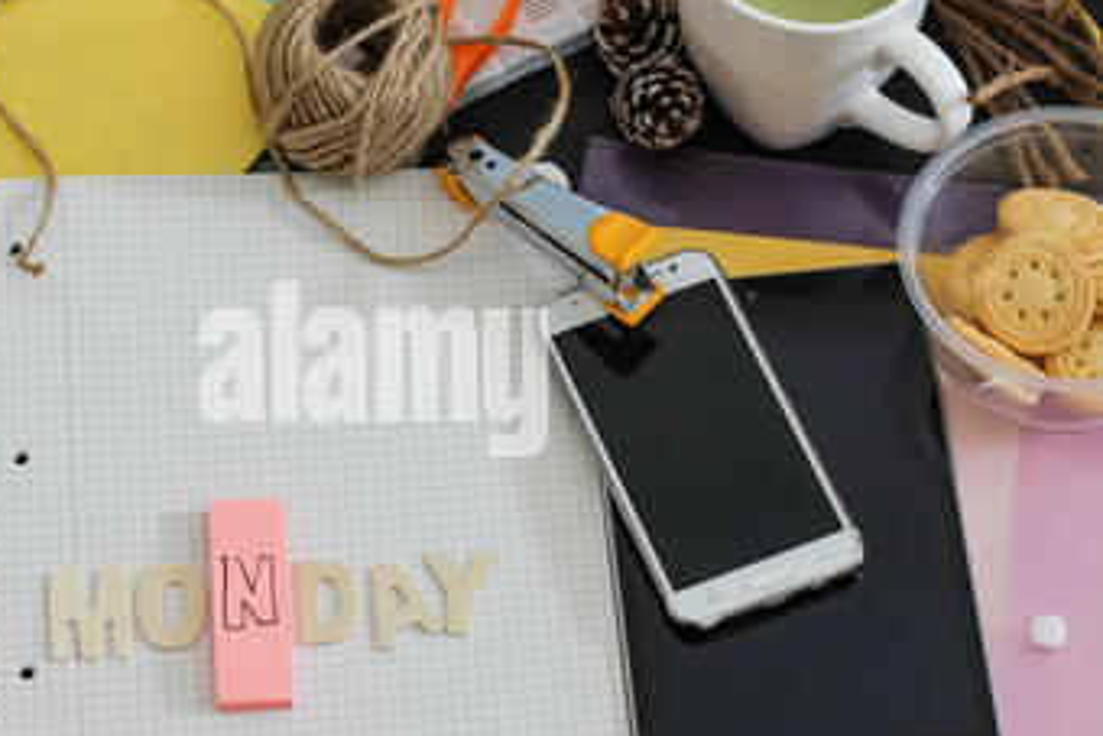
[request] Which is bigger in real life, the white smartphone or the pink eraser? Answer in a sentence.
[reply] In actual size, the bigger of the pink eraser and the white smartphone is the white smartphone.
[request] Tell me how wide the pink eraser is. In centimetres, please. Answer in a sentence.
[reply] The width across the pink eraser works out to 2.7 centimetres.
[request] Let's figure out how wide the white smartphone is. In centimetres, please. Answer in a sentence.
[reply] A grasp on the white smartphone requires a jaw opening of about 7.0 centimetres.
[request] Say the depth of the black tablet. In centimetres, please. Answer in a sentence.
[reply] The black tablet lies at roughly 96.5 centimetres from the camera.
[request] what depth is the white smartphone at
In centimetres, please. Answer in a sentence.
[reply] The range from the camera to the white smartphone is 97.0 centimetres.
